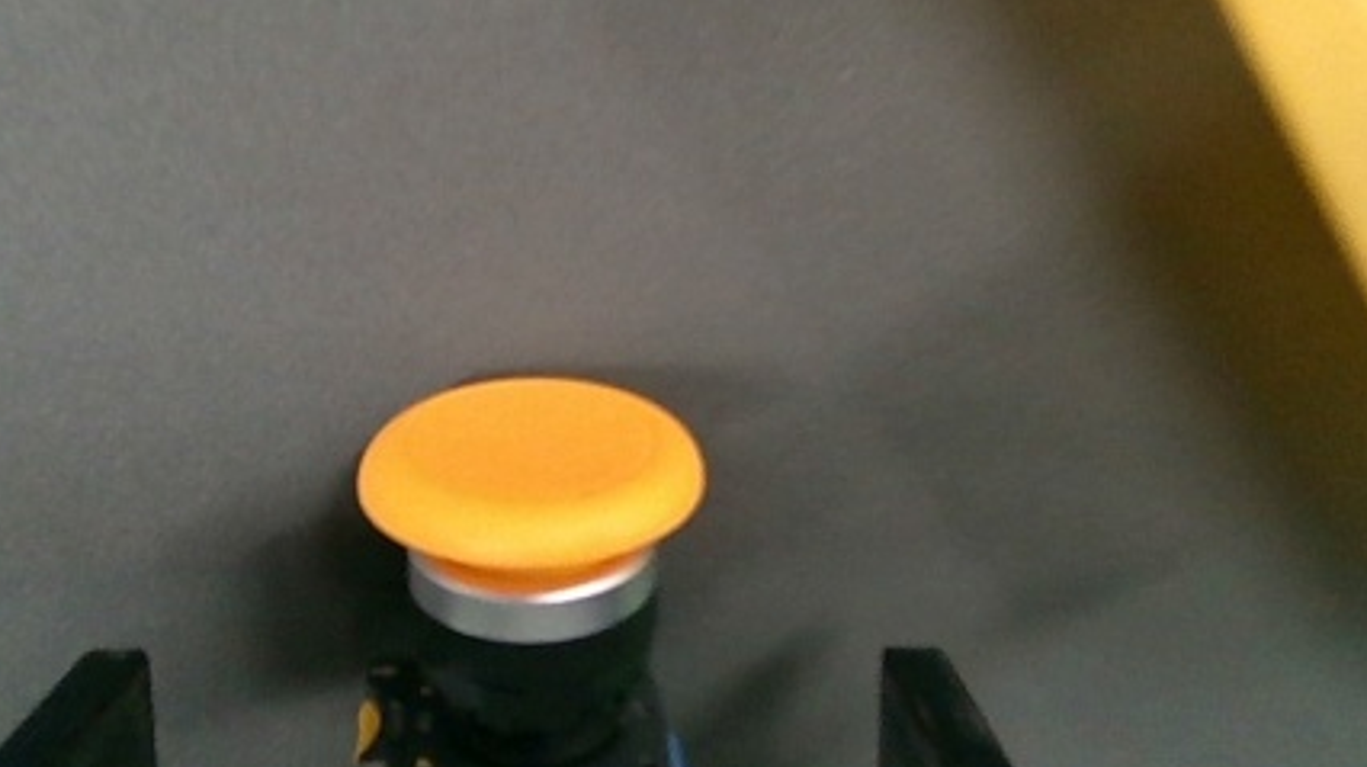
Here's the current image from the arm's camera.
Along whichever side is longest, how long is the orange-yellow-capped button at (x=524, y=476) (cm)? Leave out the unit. 4.0
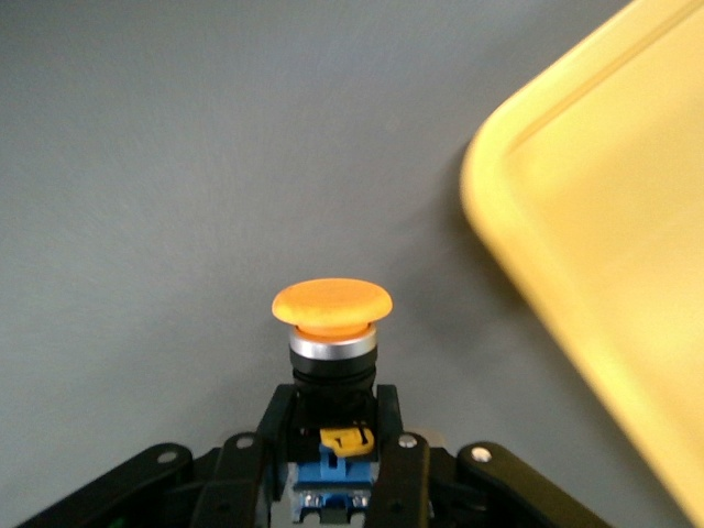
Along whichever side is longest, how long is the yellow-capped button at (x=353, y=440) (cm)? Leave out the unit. 1.5
